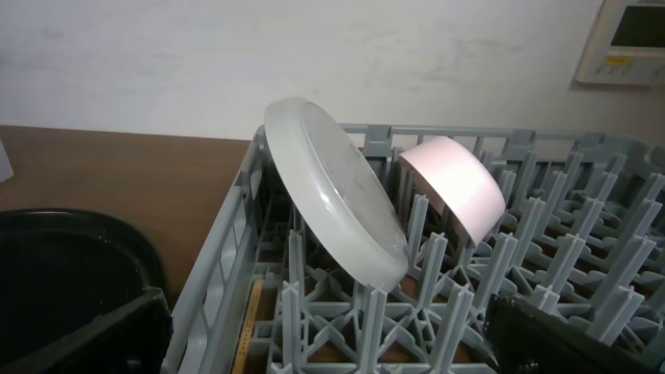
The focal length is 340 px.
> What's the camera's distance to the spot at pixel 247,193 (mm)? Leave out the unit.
302
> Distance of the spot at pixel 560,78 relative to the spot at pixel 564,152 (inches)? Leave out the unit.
6
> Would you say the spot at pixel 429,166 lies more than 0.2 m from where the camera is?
yes
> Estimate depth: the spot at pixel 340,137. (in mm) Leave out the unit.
309
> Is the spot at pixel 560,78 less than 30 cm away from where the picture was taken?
no
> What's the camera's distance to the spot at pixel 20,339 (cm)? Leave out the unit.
27
